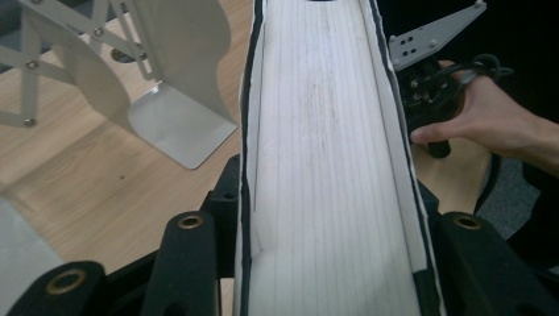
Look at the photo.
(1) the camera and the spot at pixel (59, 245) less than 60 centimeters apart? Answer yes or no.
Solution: yes
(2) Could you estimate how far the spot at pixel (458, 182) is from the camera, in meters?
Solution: Approximately 0.353 meters.
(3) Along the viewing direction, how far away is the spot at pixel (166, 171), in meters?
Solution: 0.325 meters, roughly.
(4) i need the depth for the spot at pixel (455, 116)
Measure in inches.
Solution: Roughly 11.2 inches from the viewpoint.
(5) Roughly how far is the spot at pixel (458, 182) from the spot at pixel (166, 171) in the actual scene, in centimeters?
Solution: About 35.1 centimeters.
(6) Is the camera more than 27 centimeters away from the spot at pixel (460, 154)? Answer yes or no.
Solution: yes
